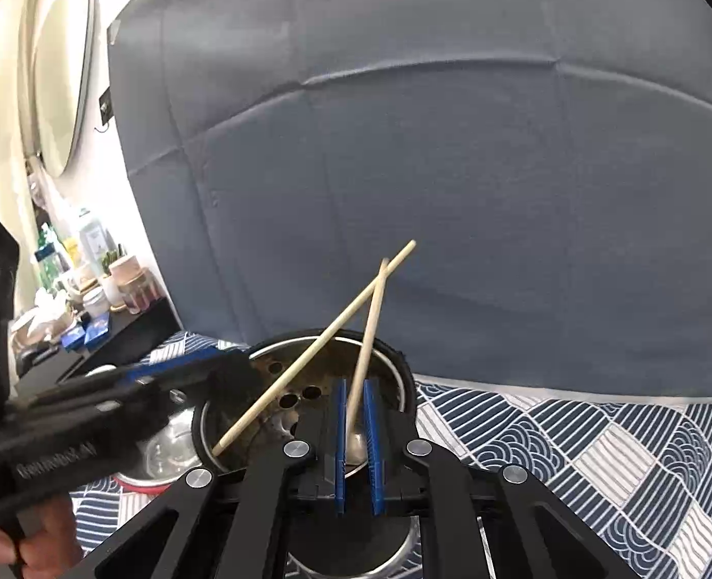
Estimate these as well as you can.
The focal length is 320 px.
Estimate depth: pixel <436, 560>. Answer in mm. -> 41 millimetres
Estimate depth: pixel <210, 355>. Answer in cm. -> 15 centimetres
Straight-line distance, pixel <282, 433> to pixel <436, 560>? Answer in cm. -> 14 centimetres
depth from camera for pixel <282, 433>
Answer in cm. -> 17 centimetres
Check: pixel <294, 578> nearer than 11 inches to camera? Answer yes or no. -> yes
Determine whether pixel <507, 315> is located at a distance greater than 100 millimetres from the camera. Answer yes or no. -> yes
